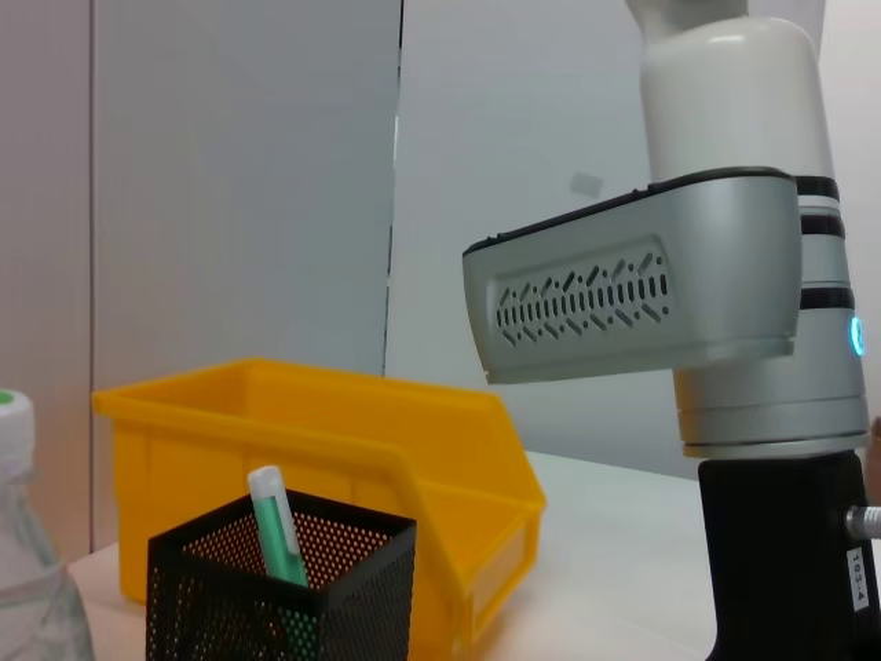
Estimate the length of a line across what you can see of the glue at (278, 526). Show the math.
True span ~ 1.4 cm
Edge pixels: (259, 532), (294, 523)
Apparent span = sqrt((294 - 259)**2 + (532 - 523)**2) = 36 px
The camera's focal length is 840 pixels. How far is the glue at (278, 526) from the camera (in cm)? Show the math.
Distance from the camera = focal length * true span / apparent span = 840 * 1.4 / 36 = 32.7 cm
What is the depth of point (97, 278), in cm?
52.2
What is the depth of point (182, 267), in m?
0.591
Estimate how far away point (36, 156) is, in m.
0.472
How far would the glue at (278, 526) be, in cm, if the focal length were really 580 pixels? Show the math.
Distance from the camera = focal length * true span / apparent span = 580 * 1.4 / 36 = 22.6 cm
